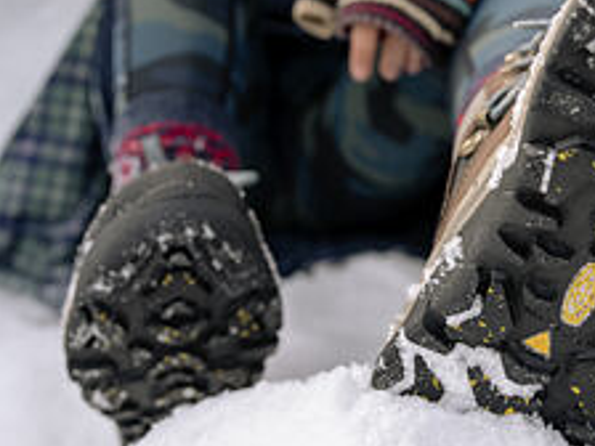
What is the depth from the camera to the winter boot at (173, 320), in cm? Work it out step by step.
Opposite edges: (138, 175), (138, 441)
Physical size across the line of sight ~ 11.0 cm
Size in pixels = 441 - 175 = 266 px
Focal length ~ 1110 px
Depth = focal length * physical size / size in pixels = 1110 * 11.0 / 266 = 45.9 cm
